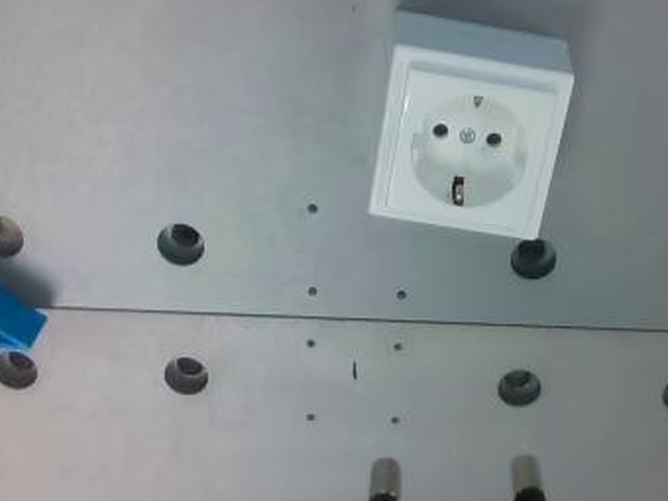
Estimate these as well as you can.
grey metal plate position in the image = <97, 65>
